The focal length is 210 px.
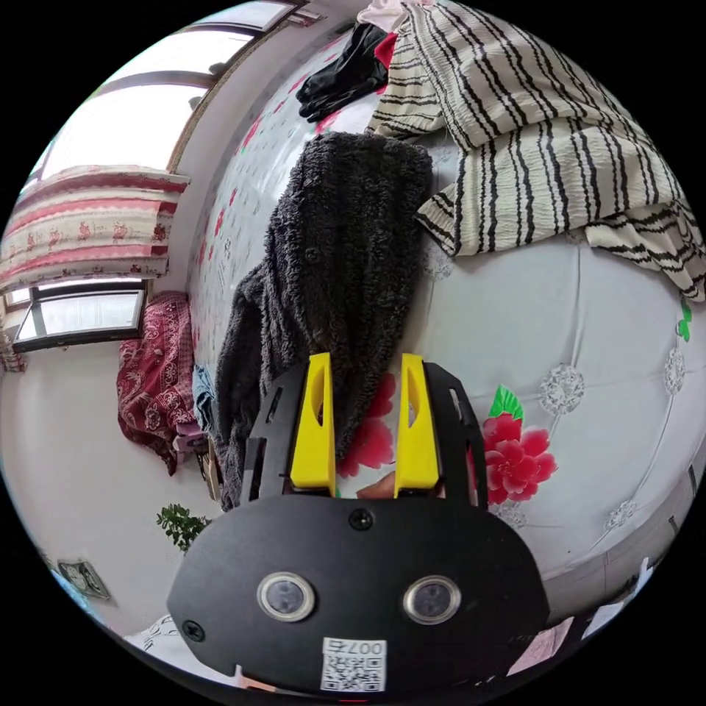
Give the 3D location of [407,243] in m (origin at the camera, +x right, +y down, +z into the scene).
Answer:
(0.047, -0.105, 0.164)

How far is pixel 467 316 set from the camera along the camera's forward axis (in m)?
0.153

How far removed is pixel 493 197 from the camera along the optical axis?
113 millimetres

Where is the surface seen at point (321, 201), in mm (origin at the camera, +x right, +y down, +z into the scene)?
(-28, -131, 139)

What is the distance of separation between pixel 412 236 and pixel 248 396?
0.431 metres

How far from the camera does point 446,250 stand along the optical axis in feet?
0.491

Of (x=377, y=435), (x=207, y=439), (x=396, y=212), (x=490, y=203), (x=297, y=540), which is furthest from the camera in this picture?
(x=207, y=439)

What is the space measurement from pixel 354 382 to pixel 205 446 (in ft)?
4.835

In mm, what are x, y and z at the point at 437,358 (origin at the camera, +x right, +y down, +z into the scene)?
(72, -2, 172)

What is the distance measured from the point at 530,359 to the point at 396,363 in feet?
0.392

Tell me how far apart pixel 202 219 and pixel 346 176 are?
68.68 inches

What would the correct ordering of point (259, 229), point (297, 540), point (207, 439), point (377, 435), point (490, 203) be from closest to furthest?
point (297, 540) < point (490, 203) < point (377, 435) < point (259, 229) < point (207, 439)

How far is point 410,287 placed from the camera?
178mm

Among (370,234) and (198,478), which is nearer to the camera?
(370,234)

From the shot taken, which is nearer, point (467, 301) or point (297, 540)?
point (297, 540)

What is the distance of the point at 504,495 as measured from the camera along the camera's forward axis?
0.427 feet

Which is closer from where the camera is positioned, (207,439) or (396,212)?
(396,212)

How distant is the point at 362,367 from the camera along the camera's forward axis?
0.203 meters

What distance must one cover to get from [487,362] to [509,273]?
0.241 feet

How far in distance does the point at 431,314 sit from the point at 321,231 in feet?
0.388

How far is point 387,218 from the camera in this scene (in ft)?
0.499

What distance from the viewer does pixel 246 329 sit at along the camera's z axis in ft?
1.012

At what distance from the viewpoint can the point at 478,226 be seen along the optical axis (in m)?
0.126
